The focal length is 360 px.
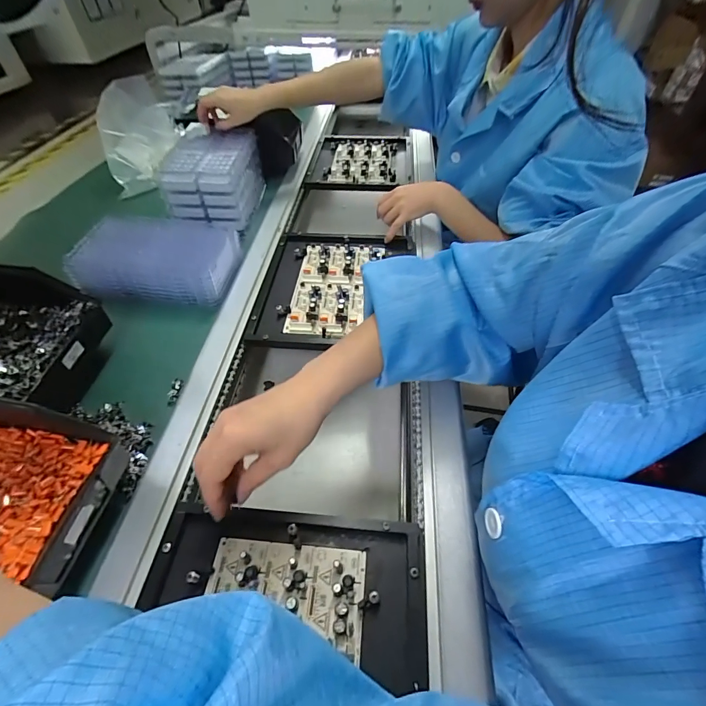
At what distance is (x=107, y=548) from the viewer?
1.080 feet

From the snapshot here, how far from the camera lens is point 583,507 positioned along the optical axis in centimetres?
18.2

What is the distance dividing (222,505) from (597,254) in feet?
1.11

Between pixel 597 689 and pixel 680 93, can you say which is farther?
pixel 680 93

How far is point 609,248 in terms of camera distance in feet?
0.78

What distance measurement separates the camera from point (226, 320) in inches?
20.92

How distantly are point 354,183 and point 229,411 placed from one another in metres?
0.62

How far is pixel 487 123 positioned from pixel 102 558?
0.72 meters

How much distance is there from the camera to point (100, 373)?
0.45 m

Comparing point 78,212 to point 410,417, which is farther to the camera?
point 78,212

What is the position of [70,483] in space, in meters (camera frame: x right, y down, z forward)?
(-0.244, 0.113, 0.312)

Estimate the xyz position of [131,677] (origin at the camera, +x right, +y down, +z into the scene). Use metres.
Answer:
(-0.080, 0.117, 0.130)

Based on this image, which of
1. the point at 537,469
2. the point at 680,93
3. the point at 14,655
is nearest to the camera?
the point at 14,655

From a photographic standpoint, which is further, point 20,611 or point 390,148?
point 390,148

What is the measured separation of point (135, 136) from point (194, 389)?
22.62 inches

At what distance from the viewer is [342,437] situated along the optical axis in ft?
1.67

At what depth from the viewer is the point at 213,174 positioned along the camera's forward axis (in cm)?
58.1

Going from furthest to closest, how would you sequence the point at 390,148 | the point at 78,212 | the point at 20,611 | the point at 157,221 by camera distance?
1. the point at 390,148
2. the point at 78,212
3. the point at 157,221
4. the point at 20,611

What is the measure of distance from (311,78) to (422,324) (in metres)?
0.54

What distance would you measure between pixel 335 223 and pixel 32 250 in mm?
644

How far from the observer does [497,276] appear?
0.33 metres

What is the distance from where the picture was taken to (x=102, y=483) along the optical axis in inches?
12.54

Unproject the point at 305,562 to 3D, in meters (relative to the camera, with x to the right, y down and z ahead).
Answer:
(-0.043, 0.188, 0.325)
